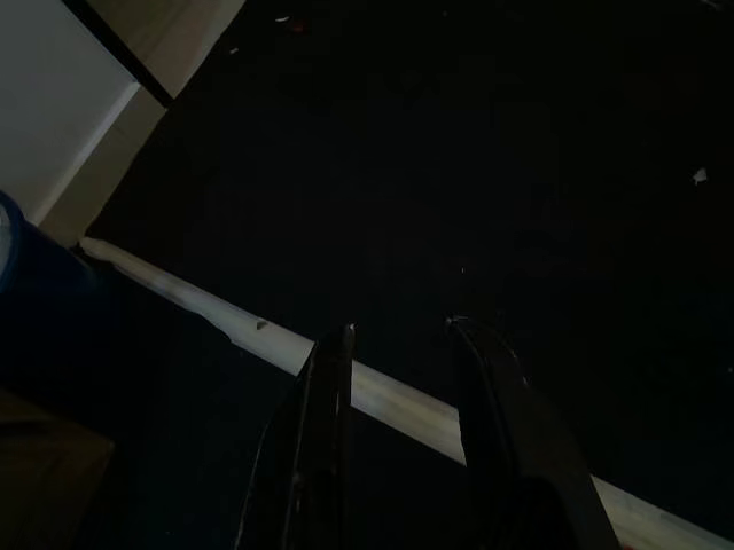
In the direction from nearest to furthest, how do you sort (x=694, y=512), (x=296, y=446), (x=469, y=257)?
(x=296, y=446) < (x=694, y=512) < (x=469, y=257)

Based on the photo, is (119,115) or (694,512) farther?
(119,115)

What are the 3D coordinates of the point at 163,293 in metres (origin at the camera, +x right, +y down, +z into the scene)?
(-0.393, 0.047, 0.904)

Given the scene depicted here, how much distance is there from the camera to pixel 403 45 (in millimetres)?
1000

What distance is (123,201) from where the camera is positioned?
1.013 m

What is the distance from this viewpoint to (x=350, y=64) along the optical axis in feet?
3.318

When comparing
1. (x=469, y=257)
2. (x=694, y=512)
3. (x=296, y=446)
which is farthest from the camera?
(x=469, y=257)

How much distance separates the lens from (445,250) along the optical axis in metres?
0.803

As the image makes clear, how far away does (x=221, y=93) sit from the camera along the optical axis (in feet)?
3.500

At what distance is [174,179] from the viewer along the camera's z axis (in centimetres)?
100.3

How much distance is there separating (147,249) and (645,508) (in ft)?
3.108

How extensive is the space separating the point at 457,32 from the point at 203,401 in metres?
0.884

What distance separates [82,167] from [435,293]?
77.1 cm

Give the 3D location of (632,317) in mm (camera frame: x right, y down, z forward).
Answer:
(398, 73, 699)

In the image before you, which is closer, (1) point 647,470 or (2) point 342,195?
(1) point 647,470

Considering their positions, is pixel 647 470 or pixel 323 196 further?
pixel 323 196

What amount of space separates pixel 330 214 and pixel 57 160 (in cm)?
56.4

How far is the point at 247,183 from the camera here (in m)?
0.952

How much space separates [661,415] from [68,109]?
3.775 feet

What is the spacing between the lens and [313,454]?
2.74 inches

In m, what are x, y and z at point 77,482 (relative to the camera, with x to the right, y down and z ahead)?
(-0.473, 0.350, 0.764)

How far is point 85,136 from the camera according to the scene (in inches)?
37.84

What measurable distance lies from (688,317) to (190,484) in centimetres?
81.5
